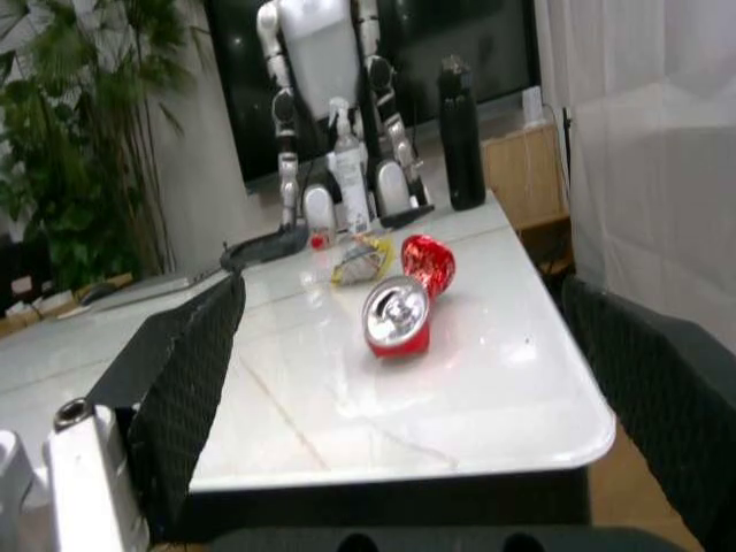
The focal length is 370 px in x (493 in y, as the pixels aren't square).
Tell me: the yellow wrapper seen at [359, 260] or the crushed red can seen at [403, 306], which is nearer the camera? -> The crushed red can, it seems.
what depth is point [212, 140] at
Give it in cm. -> Depth: 277.6 centimeters.
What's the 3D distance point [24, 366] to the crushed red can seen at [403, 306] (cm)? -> 73.1 centimeters or so.
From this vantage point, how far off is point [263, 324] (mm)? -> Point [263, 324] sits about 465 millimeters away.
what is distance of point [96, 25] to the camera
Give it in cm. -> About 245.7 centimeters.
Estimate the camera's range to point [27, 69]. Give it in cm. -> It's about 232.8 centimeters away.
